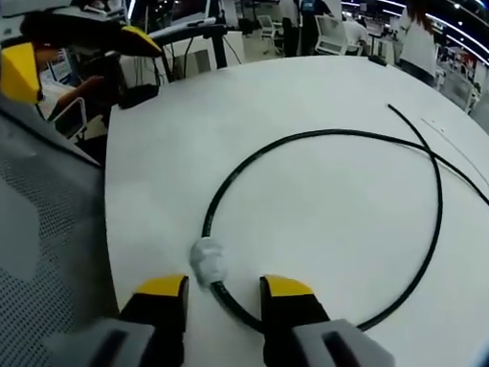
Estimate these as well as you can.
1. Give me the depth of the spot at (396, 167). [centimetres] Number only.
19.6
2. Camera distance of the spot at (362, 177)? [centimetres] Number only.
18.8
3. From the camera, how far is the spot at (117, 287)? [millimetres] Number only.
119
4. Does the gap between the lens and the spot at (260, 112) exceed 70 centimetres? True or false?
False.
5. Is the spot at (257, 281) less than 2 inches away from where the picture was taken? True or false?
False.
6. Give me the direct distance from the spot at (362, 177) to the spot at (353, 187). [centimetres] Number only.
2.1
